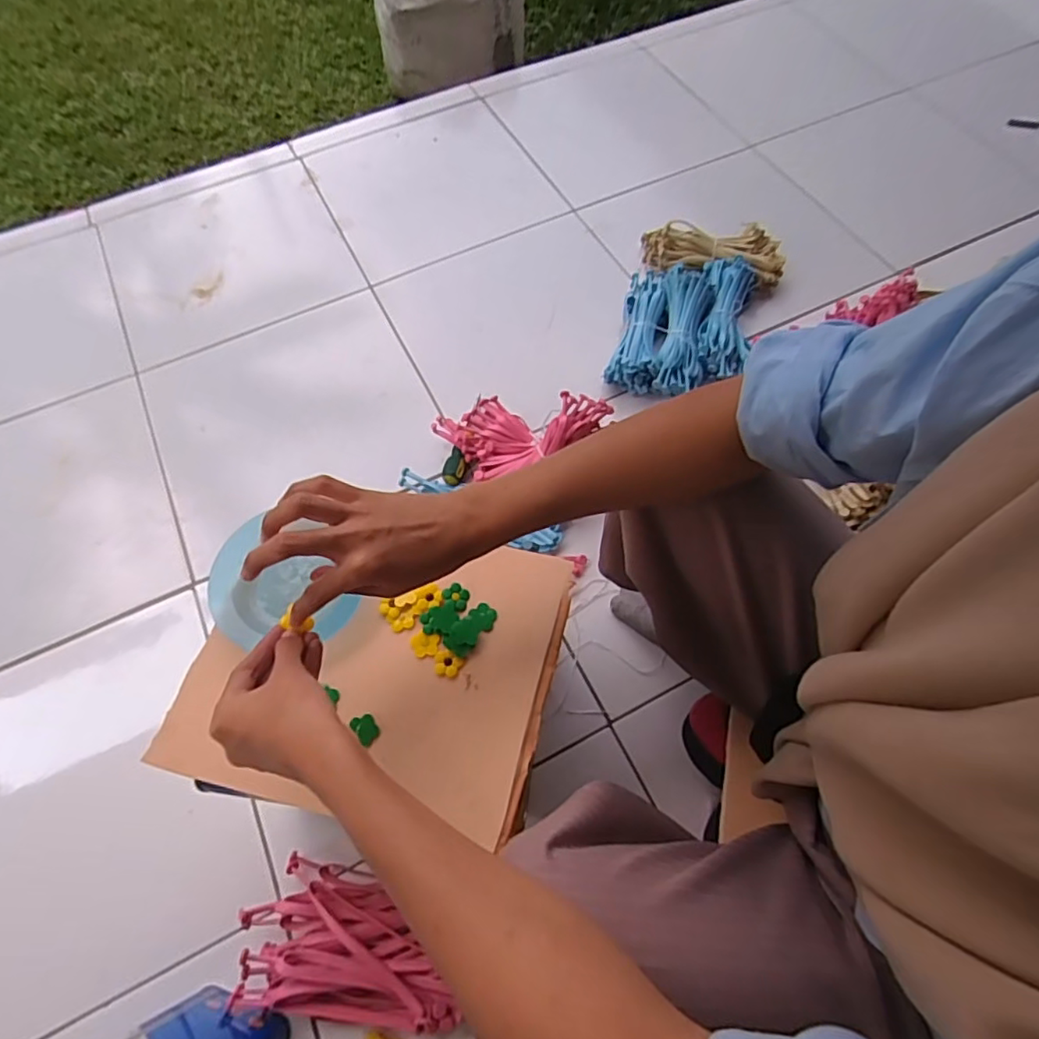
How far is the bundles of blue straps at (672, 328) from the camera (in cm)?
89.4
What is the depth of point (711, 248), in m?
0.935
